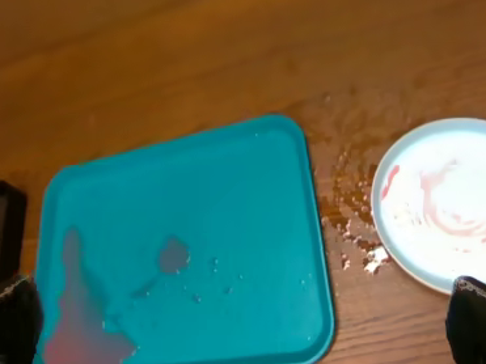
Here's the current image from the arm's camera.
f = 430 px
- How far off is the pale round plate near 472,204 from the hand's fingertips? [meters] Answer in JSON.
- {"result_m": 0.423}
